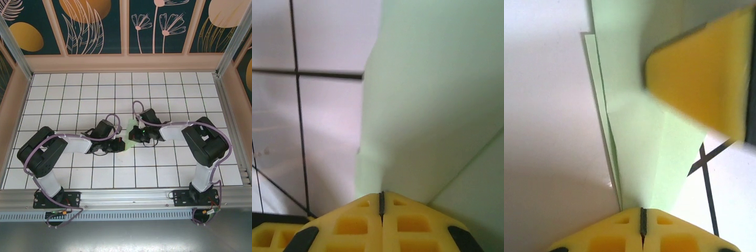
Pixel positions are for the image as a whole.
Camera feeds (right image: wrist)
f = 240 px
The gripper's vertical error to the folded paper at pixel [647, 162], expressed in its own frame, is 19 mm up.
